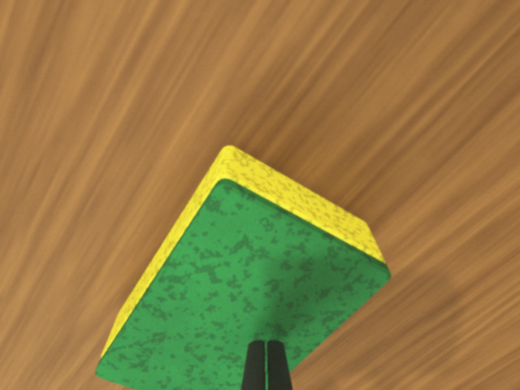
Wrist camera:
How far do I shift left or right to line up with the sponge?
Left: 0.9 cm

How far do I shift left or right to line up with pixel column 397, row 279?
Right: 6.3 cm

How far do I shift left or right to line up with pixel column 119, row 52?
Left: 4.8 cm

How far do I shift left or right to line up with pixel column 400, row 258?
Right: 6.2 cm

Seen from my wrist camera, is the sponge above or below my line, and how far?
Up: 2.9 cm

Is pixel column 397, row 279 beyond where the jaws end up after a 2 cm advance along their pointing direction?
Yep

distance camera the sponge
12.5 cm

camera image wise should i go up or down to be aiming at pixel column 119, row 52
Up

